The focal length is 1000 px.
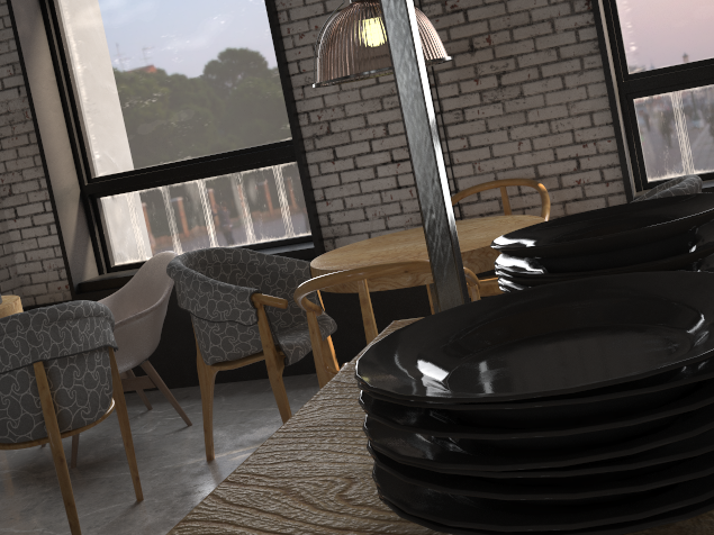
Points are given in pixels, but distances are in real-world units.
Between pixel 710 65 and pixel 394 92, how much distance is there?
61.3 inches

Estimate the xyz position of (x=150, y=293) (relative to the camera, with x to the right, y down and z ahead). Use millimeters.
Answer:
(-1063, 134, 5144)

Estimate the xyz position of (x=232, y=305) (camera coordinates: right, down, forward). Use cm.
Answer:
(-48, 14, 389)

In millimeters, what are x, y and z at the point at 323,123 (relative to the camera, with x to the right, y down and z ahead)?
(-179, -766, 5246)

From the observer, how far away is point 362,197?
5260 millimetres

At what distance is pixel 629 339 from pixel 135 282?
4.75m

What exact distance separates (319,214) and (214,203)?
82cm

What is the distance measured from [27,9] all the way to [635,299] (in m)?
5.58

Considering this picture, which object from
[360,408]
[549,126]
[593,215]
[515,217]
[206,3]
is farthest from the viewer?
[206,3]

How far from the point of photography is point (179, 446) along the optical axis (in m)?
4.68

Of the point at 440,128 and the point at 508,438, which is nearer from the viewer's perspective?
the point at 508,438

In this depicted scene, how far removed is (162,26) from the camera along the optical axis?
5.74 m

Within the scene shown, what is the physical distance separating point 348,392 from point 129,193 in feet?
16.8

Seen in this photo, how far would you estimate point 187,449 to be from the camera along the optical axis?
15.2ft

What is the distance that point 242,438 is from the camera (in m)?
4.61

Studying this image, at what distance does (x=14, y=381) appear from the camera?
3.44 metres

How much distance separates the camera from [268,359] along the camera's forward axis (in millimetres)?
3883

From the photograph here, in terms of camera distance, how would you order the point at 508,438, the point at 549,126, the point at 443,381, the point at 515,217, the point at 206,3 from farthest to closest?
the point at 206,3 > the point at 549,126 > the point at 515,217 > the point at 443,381 > the point at 508,438

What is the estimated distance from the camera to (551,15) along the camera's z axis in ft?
15.6

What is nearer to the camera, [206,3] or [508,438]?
[508,438]

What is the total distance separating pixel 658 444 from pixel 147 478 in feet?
13.0

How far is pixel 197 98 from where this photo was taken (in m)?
5.76

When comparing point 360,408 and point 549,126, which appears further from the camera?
point 549,126
